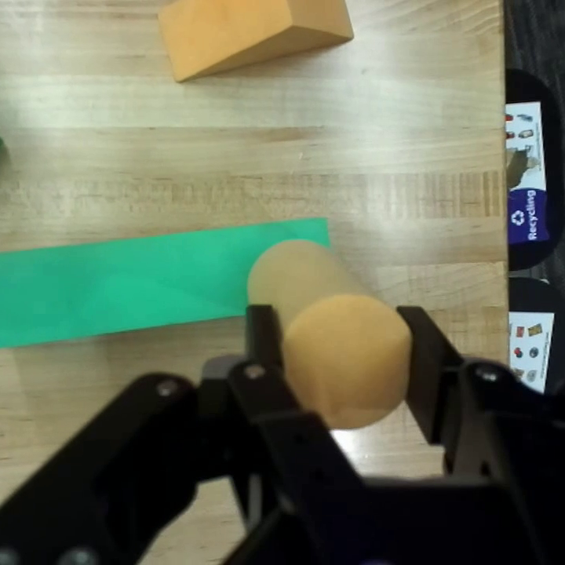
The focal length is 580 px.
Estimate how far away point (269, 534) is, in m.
0.08
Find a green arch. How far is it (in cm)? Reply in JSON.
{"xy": [108, 286], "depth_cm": 22.6}
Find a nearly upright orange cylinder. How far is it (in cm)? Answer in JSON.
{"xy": [347, 365], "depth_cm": 14.9}
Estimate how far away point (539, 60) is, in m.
1.43
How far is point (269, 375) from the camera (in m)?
0.12
